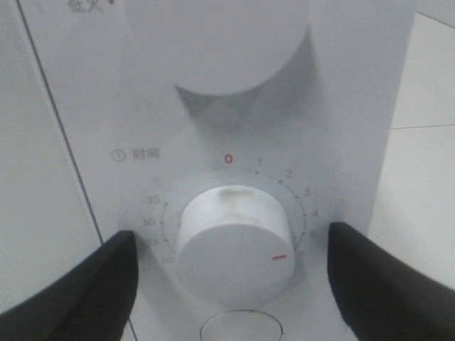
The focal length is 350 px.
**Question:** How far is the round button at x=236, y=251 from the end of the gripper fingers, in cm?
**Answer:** The fingertips are 1.6 centimeters from the round button at x=236, y=251.

